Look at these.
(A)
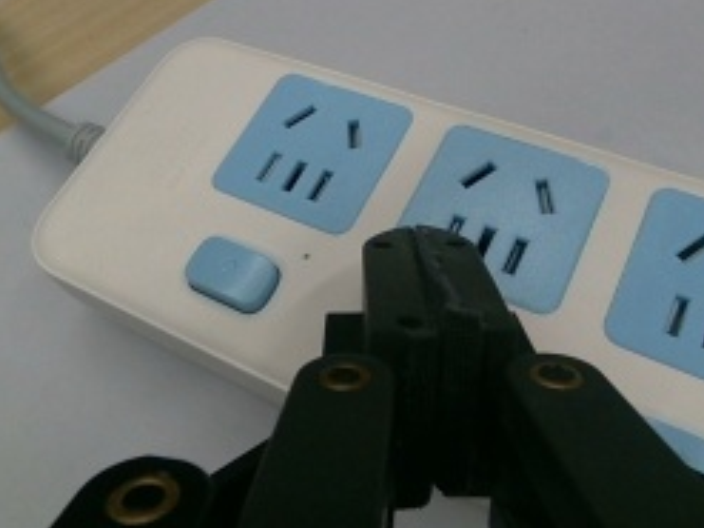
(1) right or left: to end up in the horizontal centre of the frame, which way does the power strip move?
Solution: left
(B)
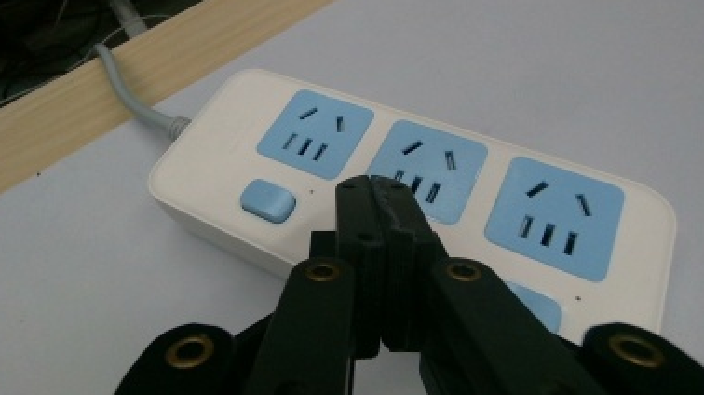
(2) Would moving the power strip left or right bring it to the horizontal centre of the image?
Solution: right
